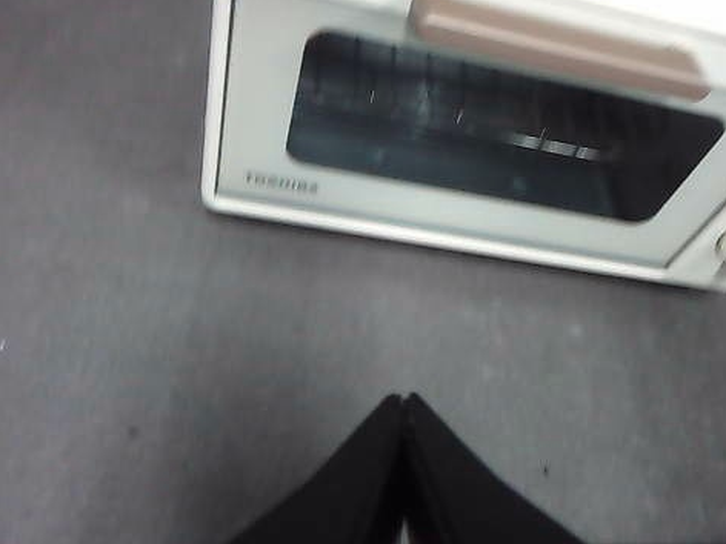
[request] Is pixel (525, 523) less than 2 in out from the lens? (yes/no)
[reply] no
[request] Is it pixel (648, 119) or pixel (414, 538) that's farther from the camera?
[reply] pixel (648, 119)
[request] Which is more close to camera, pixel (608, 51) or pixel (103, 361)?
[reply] pixel (608, 51)
